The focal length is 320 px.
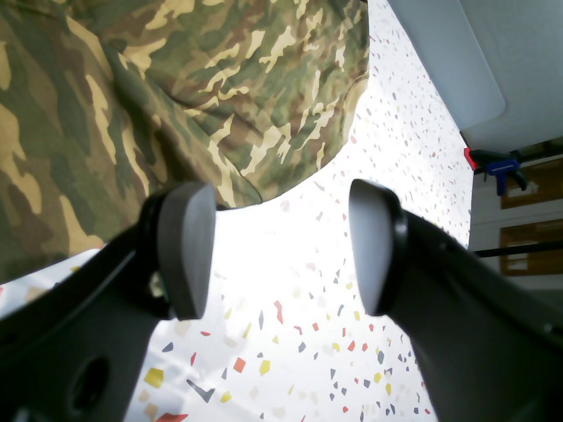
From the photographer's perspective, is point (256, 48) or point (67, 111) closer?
point (67, 111)

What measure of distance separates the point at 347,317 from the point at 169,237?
0.313 m

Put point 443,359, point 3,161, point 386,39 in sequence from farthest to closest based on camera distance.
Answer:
point 386,39, point 3,161, point 443,359

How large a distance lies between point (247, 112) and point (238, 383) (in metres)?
0.239

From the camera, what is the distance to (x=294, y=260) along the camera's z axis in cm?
31.6

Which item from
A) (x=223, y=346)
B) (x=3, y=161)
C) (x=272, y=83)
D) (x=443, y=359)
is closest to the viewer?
(x=443, y=359)

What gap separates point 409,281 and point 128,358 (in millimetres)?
71

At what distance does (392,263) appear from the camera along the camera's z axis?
0.082 m

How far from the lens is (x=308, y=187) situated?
354 millimetres

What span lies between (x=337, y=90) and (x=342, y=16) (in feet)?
0.478

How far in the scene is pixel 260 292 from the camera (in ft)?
0.927

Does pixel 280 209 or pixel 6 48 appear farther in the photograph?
pixel 280 209

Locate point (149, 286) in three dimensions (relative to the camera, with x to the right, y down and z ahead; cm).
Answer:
(-3.4, 2.0, 8.3)

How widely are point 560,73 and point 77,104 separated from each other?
0.775 metres

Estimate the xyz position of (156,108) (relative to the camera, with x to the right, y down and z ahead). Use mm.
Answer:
(-92, -76, 236)

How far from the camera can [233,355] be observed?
0.254m

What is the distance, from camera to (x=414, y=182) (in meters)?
0.545

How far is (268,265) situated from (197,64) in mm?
188

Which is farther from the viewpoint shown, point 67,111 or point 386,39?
point 386,39

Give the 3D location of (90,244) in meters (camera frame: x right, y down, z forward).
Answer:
(-0.117, 0.020, 0.195)

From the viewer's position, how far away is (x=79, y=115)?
20.2 cm

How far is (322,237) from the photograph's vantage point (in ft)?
1.153

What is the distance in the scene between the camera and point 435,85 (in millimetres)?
710
